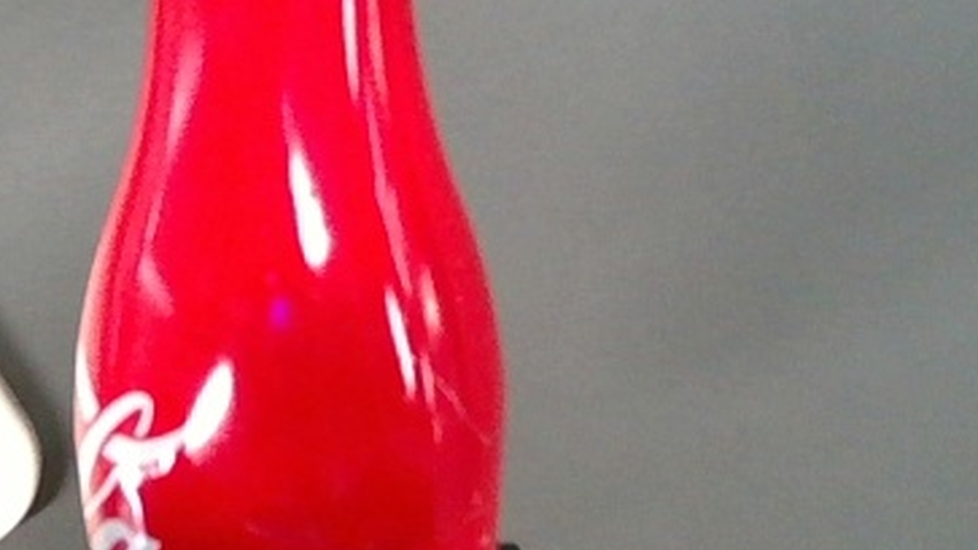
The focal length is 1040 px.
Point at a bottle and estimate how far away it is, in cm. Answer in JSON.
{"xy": [289, 392], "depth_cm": 10.3}
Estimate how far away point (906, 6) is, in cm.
35.0
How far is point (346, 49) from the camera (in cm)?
10.2
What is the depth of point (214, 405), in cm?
10.4
